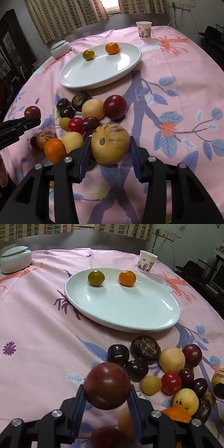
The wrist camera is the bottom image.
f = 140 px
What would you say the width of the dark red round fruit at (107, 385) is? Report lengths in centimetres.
3.8 cm

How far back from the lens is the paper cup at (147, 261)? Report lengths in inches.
16.4 in

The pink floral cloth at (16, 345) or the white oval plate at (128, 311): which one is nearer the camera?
the pink floral cloth

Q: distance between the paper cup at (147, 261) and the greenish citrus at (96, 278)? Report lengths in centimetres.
27.7 cm

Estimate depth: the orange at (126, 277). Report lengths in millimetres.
314 mm

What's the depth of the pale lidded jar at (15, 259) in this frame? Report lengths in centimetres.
32.1 cm

